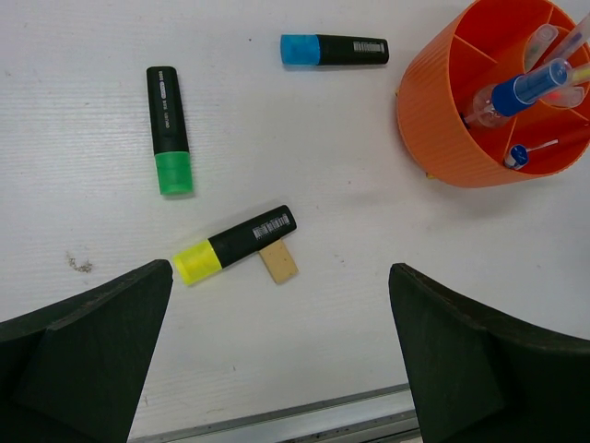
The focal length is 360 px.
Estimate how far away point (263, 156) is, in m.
0.32
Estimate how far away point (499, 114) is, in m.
0.24
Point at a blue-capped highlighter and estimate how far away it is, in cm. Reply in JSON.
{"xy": [314, 50], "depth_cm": 31.7}
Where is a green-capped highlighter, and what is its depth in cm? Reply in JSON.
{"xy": [169, 129], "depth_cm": 28.5}
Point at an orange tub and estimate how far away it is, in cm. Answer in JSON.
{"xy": [462, 62], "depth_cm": 27.6}
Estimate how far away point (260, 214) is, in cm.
30.8
